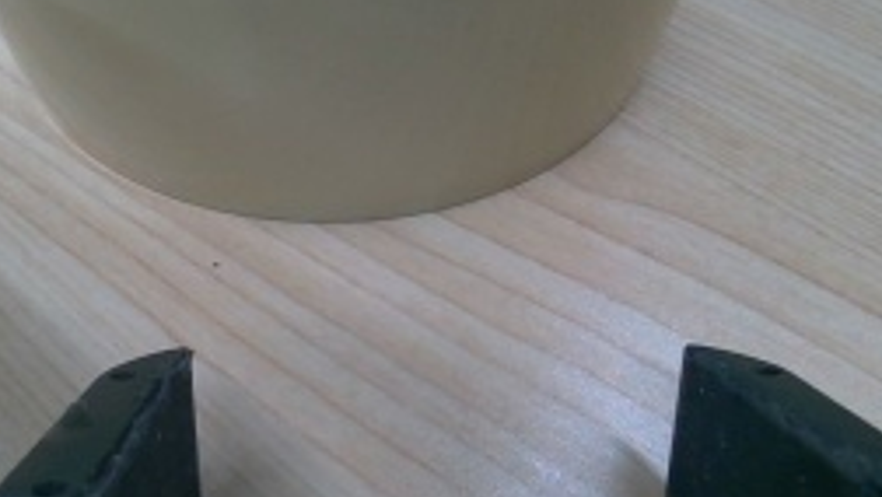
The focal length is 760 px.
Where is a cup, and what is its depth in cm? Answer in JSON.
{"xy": [302, 71], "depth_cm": 10.3}
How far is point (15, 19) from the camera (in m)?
0.12
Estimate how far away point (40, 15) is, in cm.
11.0
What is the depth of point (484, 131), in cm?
11.9
